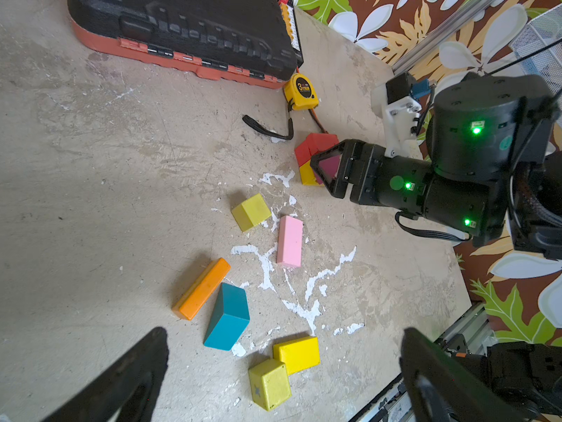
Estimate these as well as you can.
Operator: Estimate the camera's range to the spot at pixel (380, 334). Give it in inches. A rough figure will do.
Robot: 15 inches
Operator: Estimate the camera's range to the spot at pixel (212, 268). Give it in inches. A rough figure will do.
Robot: 9 inches
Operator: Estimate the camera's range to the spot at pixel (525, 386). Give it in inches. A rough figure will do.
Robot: 13 inches
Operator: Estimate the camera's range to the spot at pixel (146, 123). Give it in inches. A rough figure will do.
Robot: 10 inches
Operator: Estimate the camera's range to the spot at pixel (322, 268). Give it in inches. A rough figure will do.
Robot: 14 inches
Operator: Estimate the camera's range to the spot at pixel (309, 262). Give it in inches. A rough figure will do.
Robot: 13 inches
